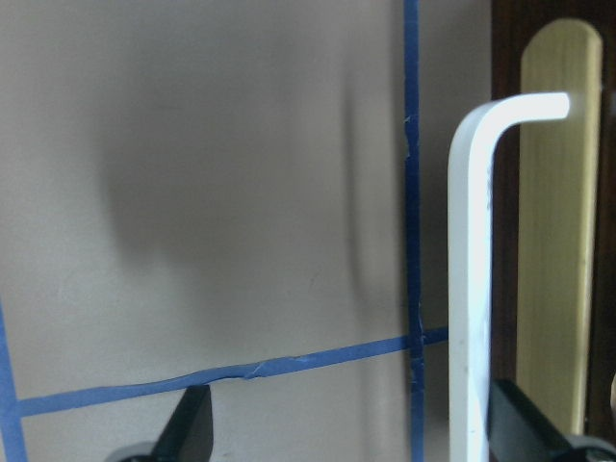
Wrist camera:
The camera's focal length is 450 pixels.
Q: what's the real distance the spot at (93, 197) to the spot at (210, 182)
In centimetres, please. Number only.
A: 6.2
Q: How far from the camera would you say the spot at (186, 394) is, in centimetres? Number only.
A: 13.8
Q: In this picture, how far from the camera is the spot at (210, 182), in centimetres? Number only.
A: 25.7
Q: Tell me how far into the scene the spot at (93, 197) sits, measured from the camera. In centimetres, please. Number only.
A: 24.1
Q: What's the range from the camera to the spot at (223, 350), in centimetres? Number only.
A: 27.3
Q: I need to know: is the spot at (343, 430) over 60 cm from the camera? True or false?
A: false
